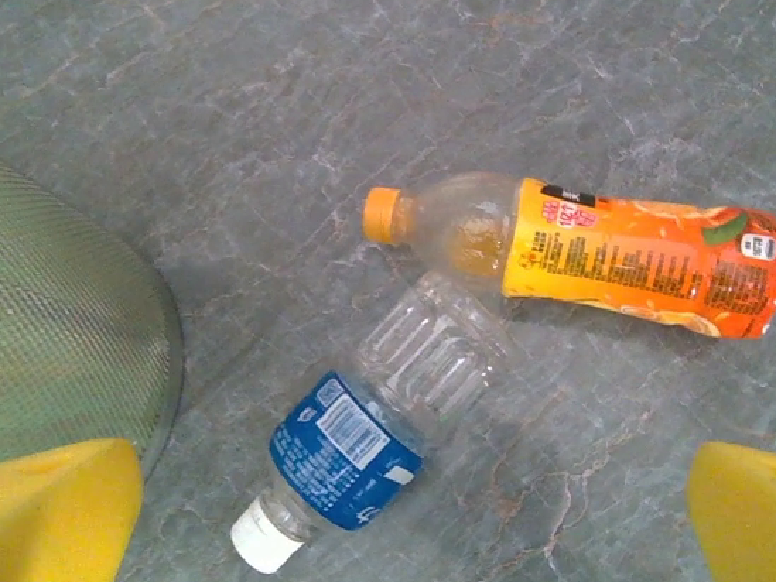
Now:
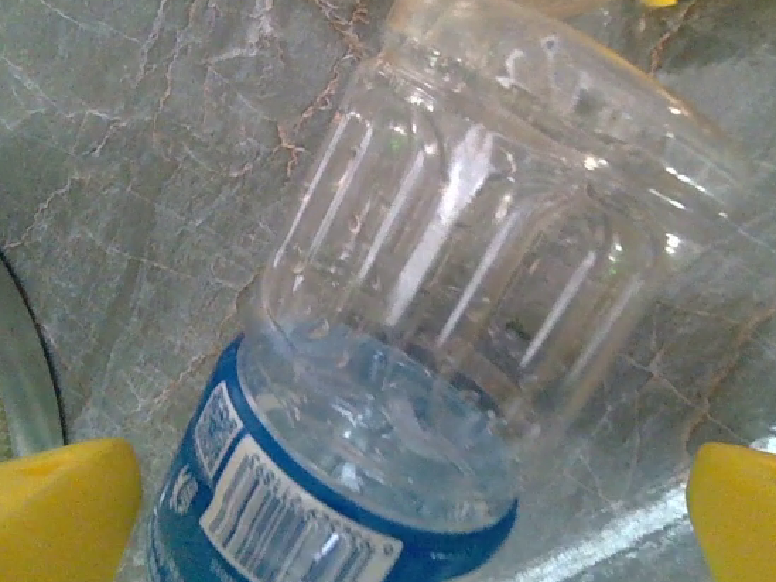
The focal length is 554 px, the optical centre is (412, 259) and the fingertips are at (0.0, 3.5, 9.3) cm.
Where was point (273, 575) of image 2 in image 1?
[342, 441]
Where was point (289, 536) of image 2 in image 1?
[353, 427]
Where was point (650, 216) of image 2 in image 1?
[488, 354]
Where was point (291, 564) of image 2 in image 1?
[351, 438]
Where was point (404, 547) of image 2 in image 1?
[390, 440]
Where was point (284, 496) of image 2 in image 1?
[356, 413]
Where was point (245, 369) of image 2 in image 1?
[343, 376]
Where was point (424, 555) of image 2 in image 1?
[395, 445]
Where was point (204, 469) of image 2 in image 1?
[322, 405]
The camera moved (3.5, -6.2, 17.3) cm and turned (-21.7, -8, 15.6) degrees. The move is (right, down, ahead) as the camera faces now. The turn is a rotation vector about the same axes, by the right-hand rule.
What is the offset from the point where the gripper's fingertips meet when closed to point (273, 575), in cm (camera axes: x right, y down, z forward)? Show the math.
Match in image 1: (342, 441)
Lens distortion: small
Corrected for the turn = (342, 441) rotated by (21.7, 8, -15.6) degrees = (442, 228)
Parallax in y = 228 - 575 = -347 px
Pixels from centre = 228 - 259 = -31 px
Depth = (focal length · move down - pixels from centre · move ahead) / parallax = (554 · (-6.2) - (-31) · 17.3) / (-347) = (-3434.8 - (-536.3)) / (-347) = -2898.5 / (-347) = 8.4 cm
Right of the camera = (x - centre x) · depth / focal length = (273 - 412) · 8.4 / 554 = -2.1 cm
Down from the camera = (y - centre y) · depth / focal length = (575 - 259) · 8.4 / 554 = 4.8 cm
From the fingertips = (right, down, depth) - fingertips = (-2.1, 4.8, 8.4) - (0.0, 3.5, 9.3) = (-2.1, 1.3, -0.9) cm
Is that point where the fingertips would close? maybe
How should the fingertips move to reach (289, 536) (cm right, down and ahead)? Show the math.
Match in image 1: (353, 427)
Lens distortion: small
Corrected for the turn = (353, 427) rotated by (21.7, 8, -15.6) degrees = (449, 213)
Parallax in y = 213 - 536 = -323 px
Pixels from centre = 213 - 259 = -46 px
Depth = (focal length · move down - pixels from centre · move ahead) / parallax = (554 · (-6.2) - (-46) · 17.3) / (-323) = (-3434.8 - (-795.8)) / (-323) = -2639 / (-323) = 8.2 cm
Right of the camera = (x - centre x) · depth / focal length = (289 - 412) · 8.2 / 554 = -1.8 cm
Down from the camera = (y - centre y) · depth / focal length = (536 - 259) · 8.2 / 554 = 4.1 cm
From the fingertips = (right, down, depth) - fingertips = (-1.8, 4.1, 8.2) - (0.0, 3.5, 9.3) = (-1.8, 0.6, -1.1) cm
Is that point where the fingertips would close? yes
